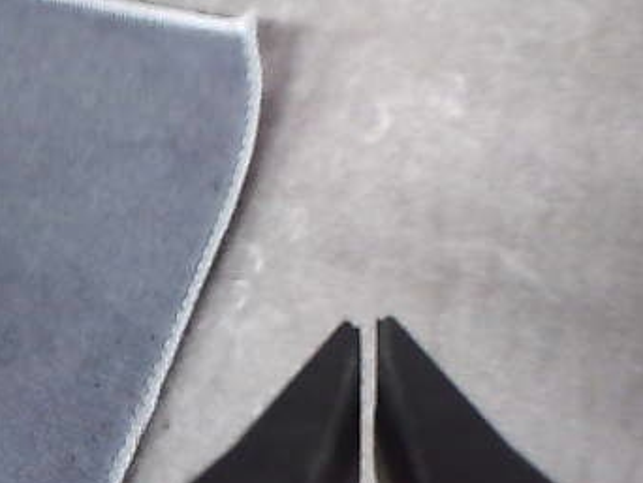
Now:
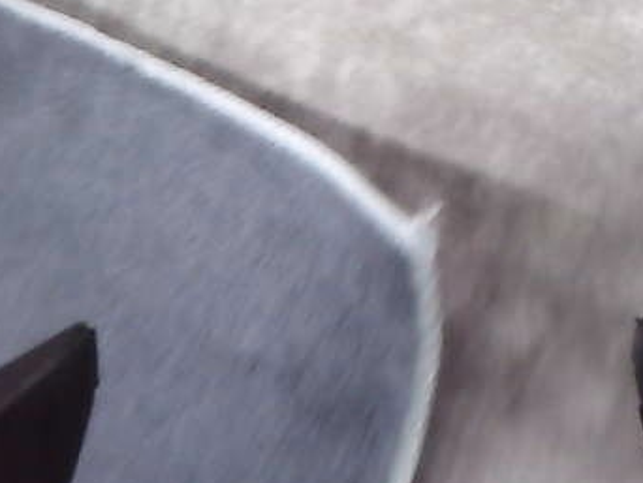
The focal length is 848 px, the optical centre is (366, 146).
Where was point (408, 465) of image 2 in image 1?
[247, 163]
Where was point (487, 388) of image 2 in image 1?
[286, 116]
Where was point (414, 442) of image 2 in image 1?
[249, 152]
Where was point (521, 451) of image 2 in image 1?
[306, 139]
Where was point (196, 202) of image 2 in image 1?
[90, 68]
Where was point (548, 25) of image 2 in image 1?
out of view
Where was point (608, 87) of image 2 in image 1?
out of view
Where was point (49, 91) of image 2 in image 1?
out of view
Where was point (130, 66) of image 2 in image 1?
out of view
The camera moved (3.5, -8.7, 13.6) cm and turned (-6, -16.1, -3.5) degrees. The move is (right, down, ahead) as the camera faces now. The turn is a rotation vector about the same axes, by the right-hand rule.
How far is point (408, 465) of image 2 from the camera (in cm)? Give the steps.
Match in image 1: (247, 163)
Lens distortion: small
Corrected for the turn = (247, 163) rotated by (6, 16.1, 3.5) degrees = (489, 73)
Parallax in y = 73 - 465 = -392 px
Pixels from centre = 73 - 146 = -73 px
Depth = (focal length * move down - pixels from centre * move ahead) / parallax = (848 * (-8.7) - (-73) * 13.6) / (-392) = (-7377.6 - (-992.8)) / (-392) = -6384.8 / (-392) = 16.3 cm
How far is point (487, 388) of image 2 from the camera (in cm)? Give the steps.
Match in image 1: (286, 116)
Lens distortion: small
Corrected for the turn = (286, 116) rotated by (6, 16.1, 3.5) degrees = (532, 27)
Parallax in y = 27 - 388 = -361 px
Pixels from centre = 27 - 146 = -119 px
Depth = (focal length * move down - pixels from centre * move ahead) / parallax = (848 * (-8.7) - (-119) * 13.6) / (-361) = (-7377.6 - (-1618.4)) / (-361) = -5759.2 / (-361) = 16.0 cm
